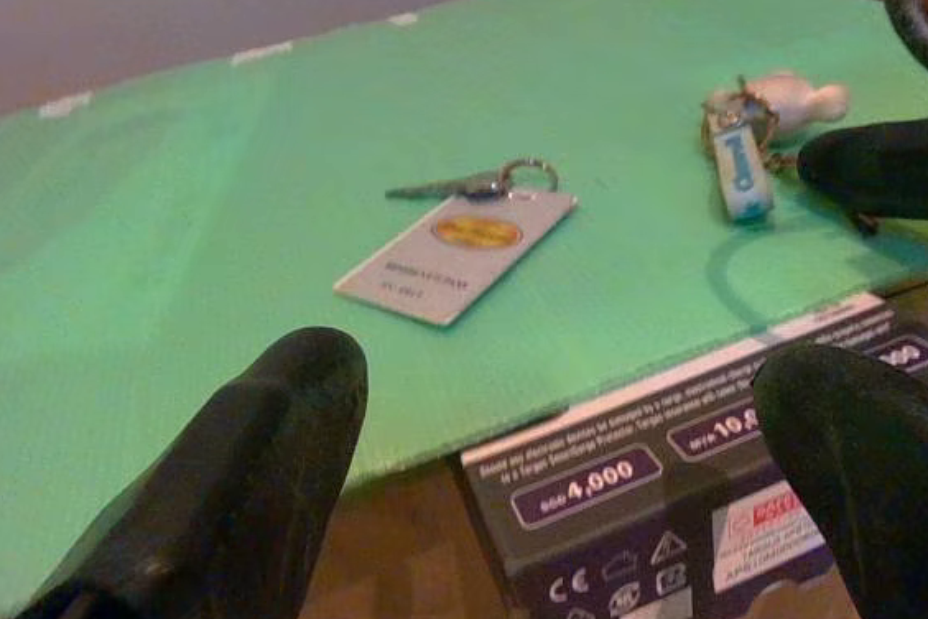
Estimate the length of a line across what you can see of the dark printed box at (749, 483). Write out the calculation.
True size ≈ 6.4 cm
Edge pixels: (699, 358), (789, 582)
Size in the image = √((789 − 699)² + (582 − 358)²) = 241 px
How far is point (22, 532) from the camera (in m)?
0.166
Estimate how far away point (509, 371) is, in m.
0.190
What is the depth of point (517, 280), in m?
0.223
